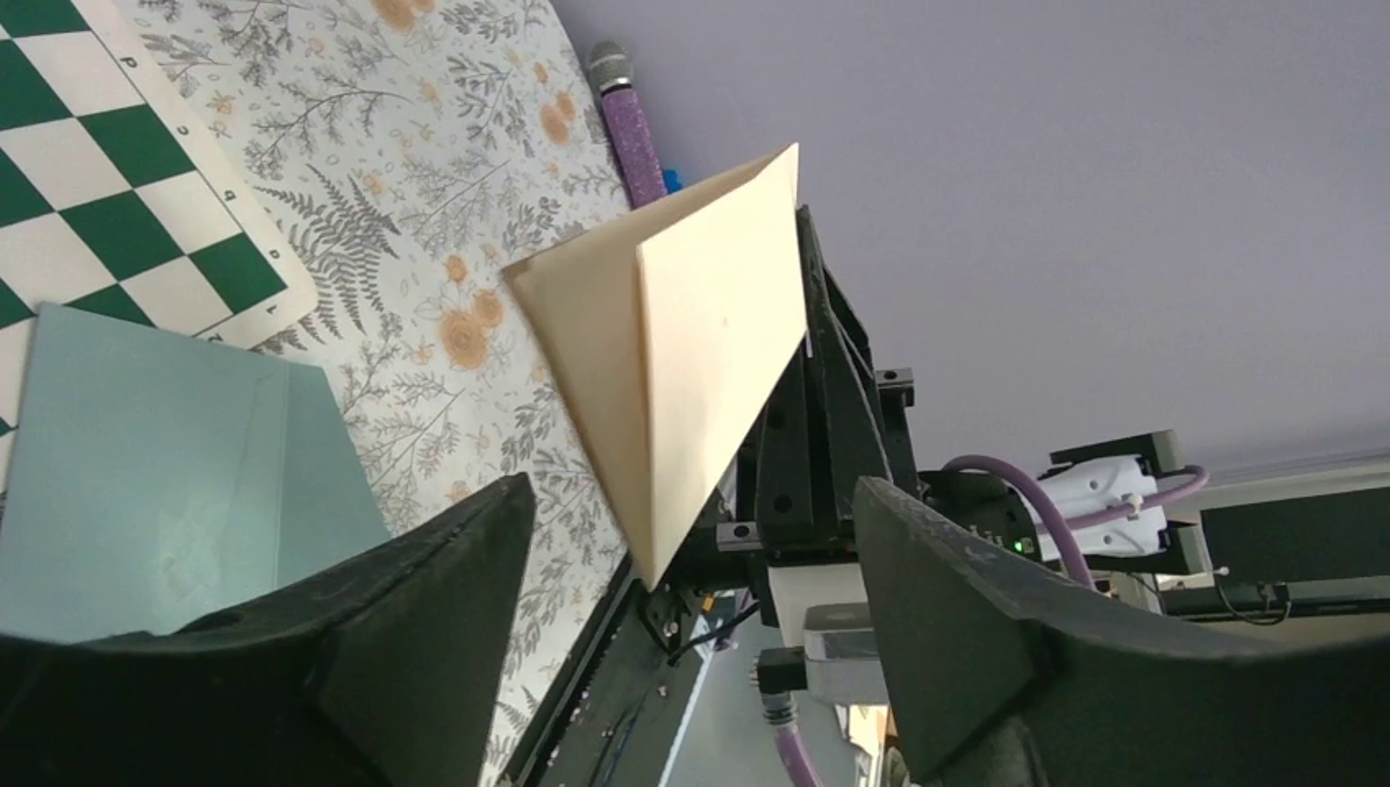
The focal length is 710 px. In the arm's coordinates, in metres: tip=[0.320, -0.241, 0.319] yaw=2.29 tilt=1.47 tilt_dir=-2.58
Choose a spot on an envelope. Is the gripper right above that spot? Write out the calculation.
Envelope: at (190, 492)
Going straight down, the gripper lands at: (688, 489)
Gap right in the image ~ 0.019 m, after correcting for the viewing angle (in raw pixels, the point is left of the landing spot)
Gap up in the image ~ 0.071 m
Image right, in the arm's axes = (cos(yaw), sin(yaw)) = (cos(2.29), sin(2.29)) = (-0.659, 0.752)
Image up, in the arm's axes = (-sin(yaw), cos(yaw)) = (-0.752, -0.659)
Move = gap right * image right + gap up * image up = 0.019 * (-0.659, 0.752) + 0.071 * (-0.752, -0.659) = (-0.066, -0.033) m
Target = tip + move = (0.320, -0.241) + (-0.066, -0.033) = (0.254, -0.274) m
Length of the move = sqrt((-0.066)**2 + (-0.033)**2) = 0.074 m
Lined up (within 0.02 m)? 0.074 >= 0.02, so no
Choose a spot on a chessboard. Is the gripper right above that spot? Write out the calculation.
Chessboard: at (141, 241)
Going straight down, the gripper lands at: (688, 489)
Gap right in the image ~ -0.043 m
Gap up in the image ~ 0.182 m
Image right, in the arm's axes = (cos(yaw), sin(yaw)) = (cos(2.29), sin(2.29)) = (-0.659, 0.752)
Image up, in the arm's axes = (-sin(yaw), cos(yaw)) = (-0.752, -0.659)
Move = gap right * image right + gap up * image up = -0.043 * (-0.659, 0.752) + 0.182 * (-0.752, -0.659) = (-0.109, -0.152) m
Target = tip + move = (0.320, -0.241) + (-0.109, -0.152) = (0.211, -0.393) m
Length of the move = sqrt((-0.109)**2 + (-0.152)**2) = 0.187 m
Lined up (within 0.02 m)? 0.187 >= 0.02, so no
